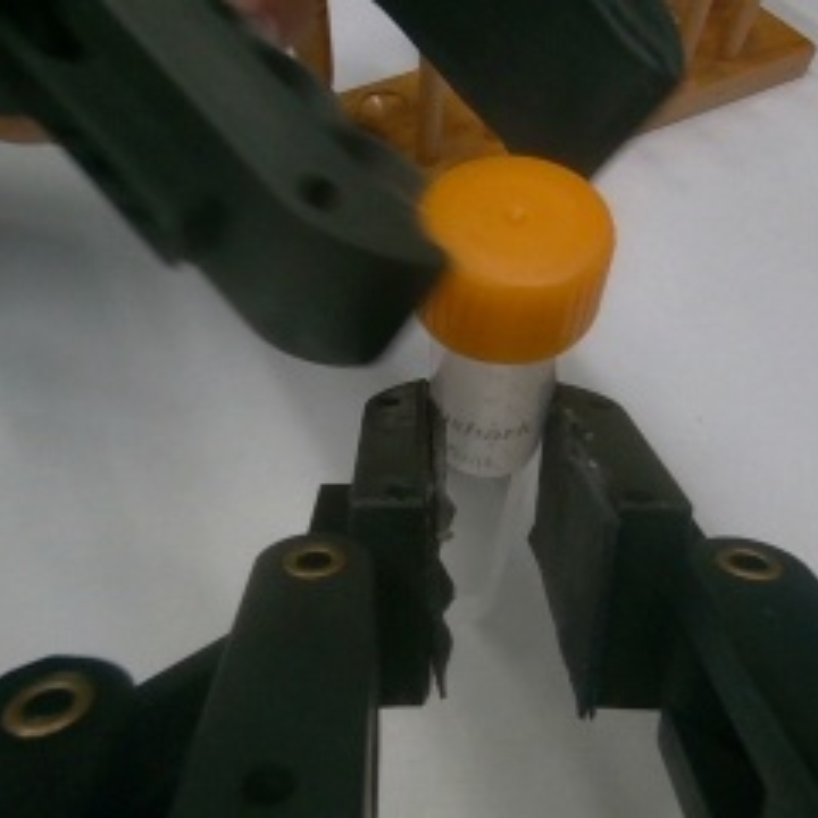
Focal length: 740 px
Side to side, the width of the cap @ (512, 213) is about 0.018 metres.
